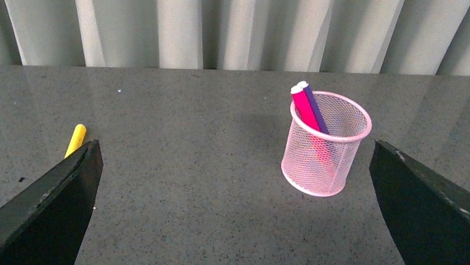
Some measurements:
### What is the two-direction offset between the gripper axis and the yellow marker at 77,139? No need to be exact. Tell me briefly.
Move 18 cm left and 23 cm down.

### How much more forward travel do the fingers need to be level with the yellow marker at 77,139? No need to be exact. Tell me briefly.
28 cm.

